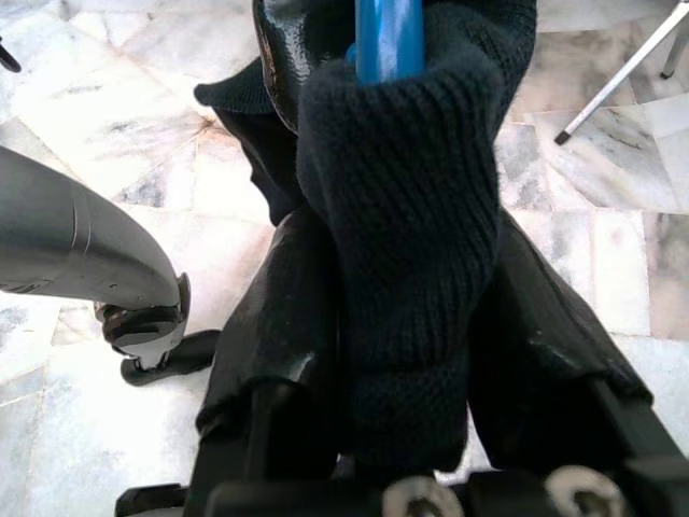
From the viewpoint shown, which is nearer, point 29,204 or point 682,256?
point 29,204

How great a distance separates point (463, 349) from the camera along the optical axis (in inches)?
2.38

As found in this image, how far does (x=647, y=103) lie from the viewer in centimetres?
112.4

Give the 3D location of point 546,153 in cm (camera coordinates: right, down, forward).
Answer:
(48.1, -24.0, 103.9)

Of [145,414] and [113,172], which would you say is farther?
[113,172]

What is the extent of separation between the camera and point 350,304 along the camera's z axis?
6.2 centimetres

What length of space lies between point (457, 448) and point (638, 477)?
27 millimetres

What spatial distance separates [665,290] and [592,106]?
1.431 feet

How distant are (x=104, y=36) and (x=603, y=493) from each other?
1391 millimetres

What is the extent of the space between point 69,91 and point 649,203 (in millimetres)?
1386

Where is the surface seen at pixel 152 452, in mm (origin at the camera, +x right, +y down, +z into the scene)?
(-319, 330, 721)

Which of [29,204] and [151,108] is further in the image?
[151,108]

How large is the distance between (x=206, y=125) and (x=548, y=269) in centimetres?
106.2

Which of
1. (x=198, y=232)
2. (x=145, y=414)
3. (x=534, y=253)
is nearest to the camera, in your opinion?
(x=534, y=253)

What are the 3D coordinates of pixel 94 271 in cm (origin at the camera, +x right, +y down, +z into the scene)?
(-19.1, 1.4, 33.2)

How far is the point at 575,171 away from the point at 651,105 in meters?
0.334

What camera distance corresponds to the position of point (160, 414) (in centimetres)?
74.7

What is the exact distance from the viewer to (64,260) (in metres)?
0.301

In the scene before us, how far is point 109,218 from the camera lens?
13.22 inches

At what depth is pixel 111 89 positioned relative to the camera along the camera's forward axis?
105.1 centimetres

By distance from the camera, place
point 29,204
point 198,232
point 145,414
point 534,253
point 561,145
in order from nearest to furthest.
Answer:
point 534,253, point 29,204, point 145,414, point 198,232, point 561,145

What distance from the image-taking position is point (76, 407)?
75.4 centimetres

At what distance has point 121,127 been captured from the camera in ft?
3.295
